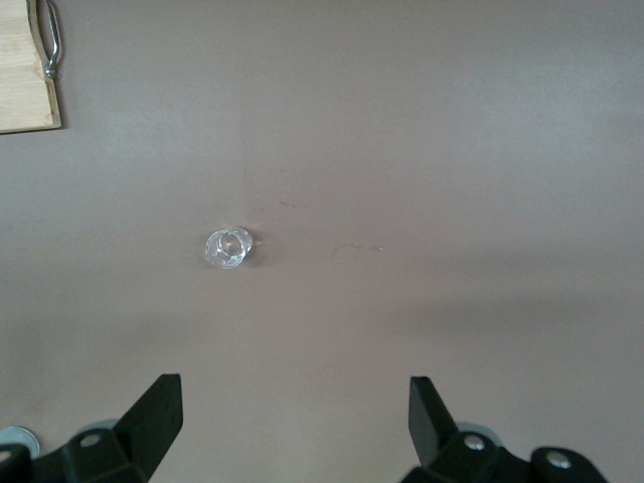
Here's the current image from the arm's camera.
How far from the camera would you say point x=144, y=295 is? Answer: Roughly 55.4 cm
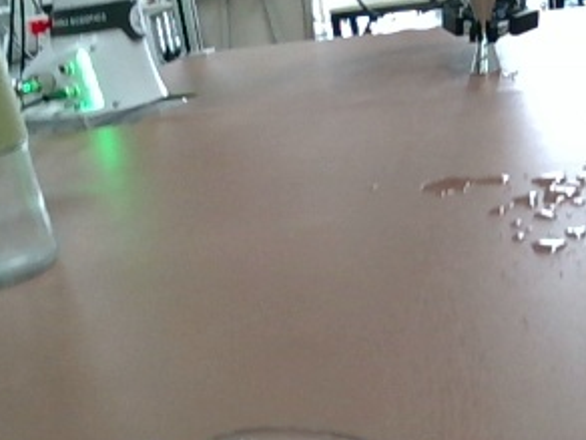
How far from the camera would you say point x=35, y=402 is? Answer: Roughly 35.6 cm
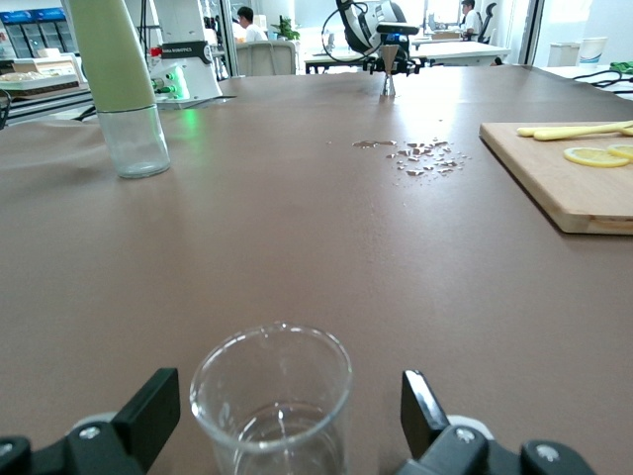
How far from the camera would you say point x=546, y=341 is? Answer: Roughly 20.2 cm
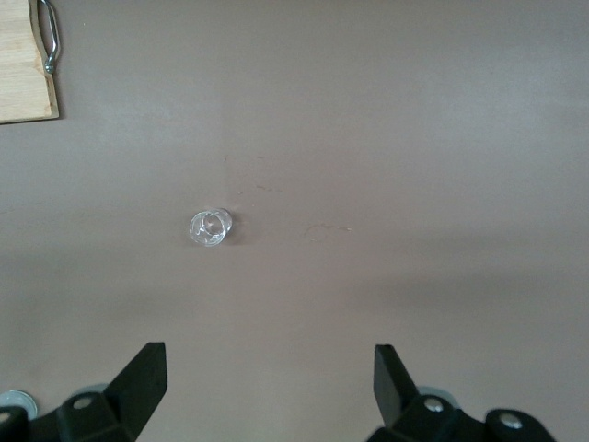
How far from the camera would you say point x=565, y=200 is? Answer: Roughly 53.6 cm
